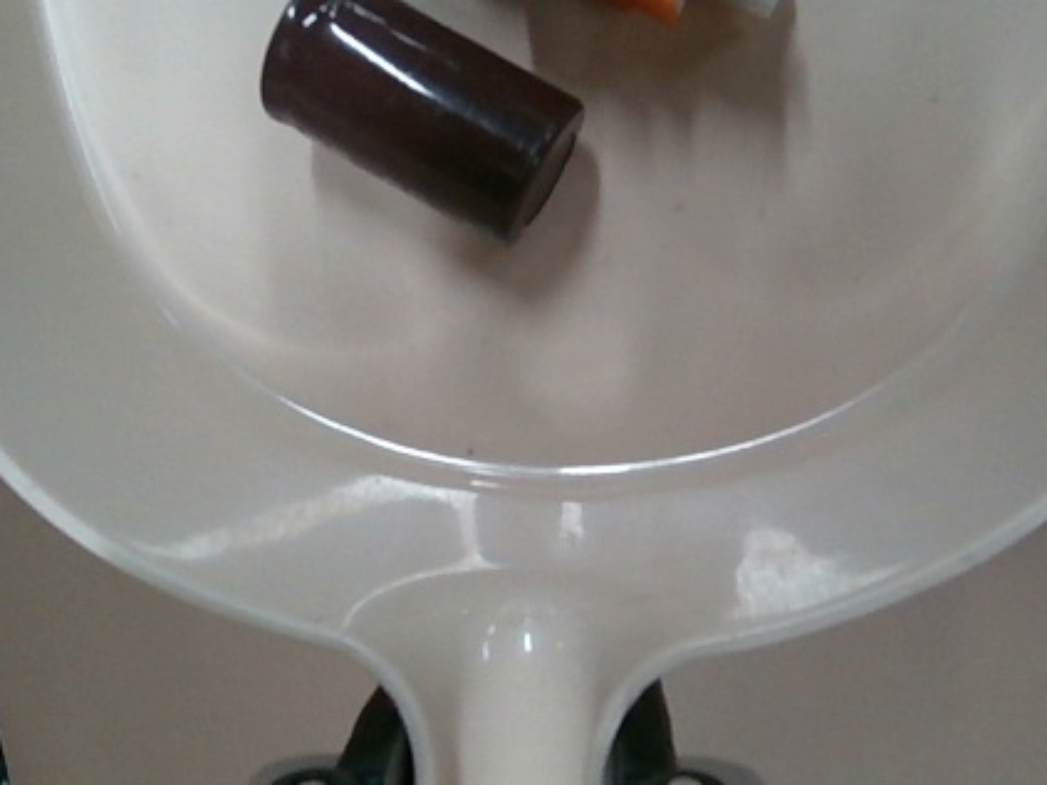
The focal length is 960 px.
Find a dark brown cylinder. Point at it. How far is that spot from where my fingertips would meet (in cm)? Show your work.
Where the fingertips would meet: at (519, 752), depth ~ 16.4 cm
Dark brown cylinder: at (365, 75), depth ~ 19.2 cm
Ahead = object depth - fingertip depth = 19.2 - 16.4 = 2.8 cm
Right of the fingertips ~ -3.3 cm
Down from the fingertips ~ -12.5 cm
Distance = sqrt(ahead**2 + right**2 + down**2) = sqrt(2.8**2 + (-3.3)**2 + (-12.5)**2) = 13.2 cm
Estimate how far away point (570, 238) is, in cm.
20.8
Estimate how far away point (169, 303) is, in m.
0.210
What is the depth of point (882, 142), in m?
0.200
